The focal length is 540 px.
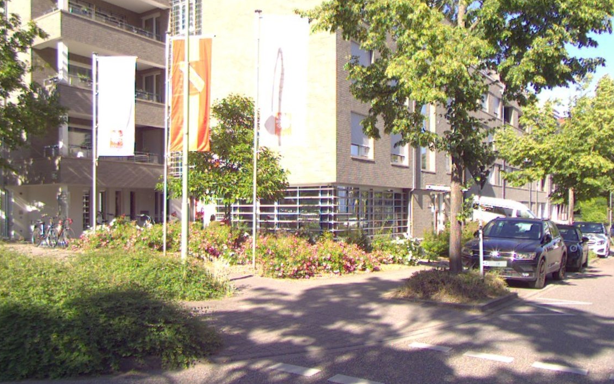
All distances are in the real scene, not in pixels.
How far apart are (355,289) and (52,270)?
219 inches

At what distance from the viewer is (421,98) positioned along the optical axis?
31.1 ft

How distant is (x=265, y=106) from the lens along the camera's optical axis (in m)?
13.0

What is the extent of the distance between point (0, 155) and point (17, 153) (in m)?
3.30

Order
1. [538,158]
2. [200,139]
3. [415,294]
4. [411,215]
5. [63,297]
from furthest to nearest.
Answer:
[411,215] → [538,158] → [200,139] → [415,294] → [63,297]

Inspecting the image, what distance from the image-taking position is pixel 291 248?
41.7 ft

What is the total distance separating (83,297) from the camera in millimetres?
5853

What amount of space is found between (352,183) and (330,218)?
87.7 inches

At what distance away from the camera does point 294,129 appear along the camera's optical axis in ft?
43.1

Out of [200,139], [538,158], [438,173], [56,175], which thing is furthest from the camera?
[438,173]

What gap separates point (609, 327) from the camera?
7779 millimetres

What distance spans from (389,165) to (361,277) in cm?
1429

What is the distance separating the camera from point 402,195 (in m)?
28.1

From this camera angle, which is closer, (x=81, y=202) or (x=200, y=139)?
(x=200, y=139)

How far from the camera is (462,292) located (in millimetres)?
9910

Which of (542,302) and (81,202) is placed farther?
(81,202)

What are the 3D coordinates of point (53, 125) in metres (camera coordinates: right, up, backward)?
(-11.42, 2.88, -23.62)

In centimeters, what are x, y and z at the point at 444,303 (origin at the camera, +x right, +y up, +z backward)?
(230, -181, -923)

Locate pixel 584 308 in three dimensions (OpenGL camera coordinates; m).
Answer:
(4.67, -1.89, -9.42)

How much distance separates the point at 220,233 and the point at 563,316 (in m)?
9.06

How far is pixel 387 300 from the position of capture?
9.24 m

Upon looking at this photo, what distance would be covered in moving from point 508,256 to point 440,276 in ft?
10.4
